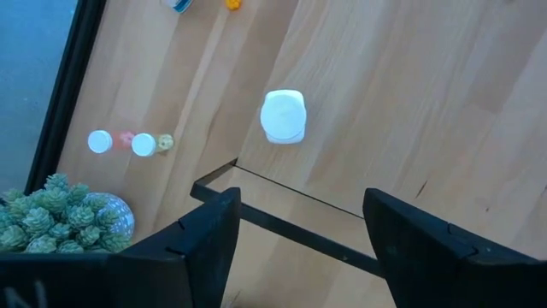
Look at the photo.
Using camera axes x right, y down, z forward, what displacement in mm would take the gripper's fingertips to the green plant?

[-245, 42, 187]

